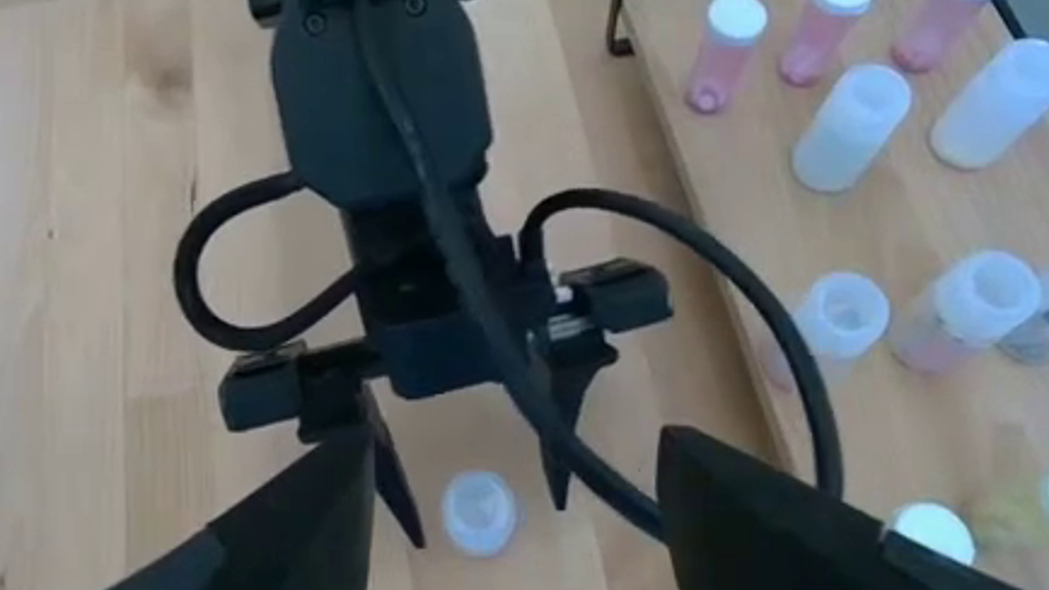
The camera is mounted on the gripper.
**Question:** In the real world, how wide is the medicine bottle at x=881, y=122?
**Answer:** 34 mm

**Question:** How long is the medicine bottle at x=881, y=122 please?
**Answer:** 67 mm

